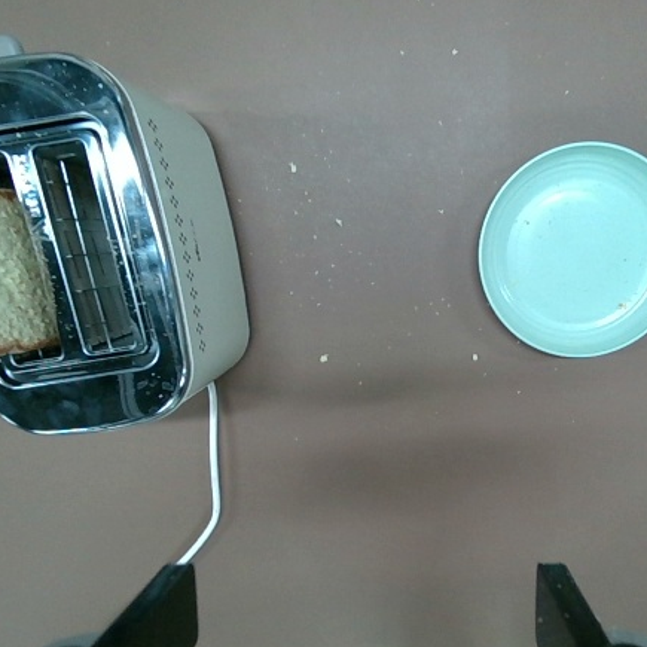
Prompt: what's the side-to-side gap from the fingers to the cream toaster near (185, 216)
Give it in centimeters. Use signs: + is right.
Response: -15.2

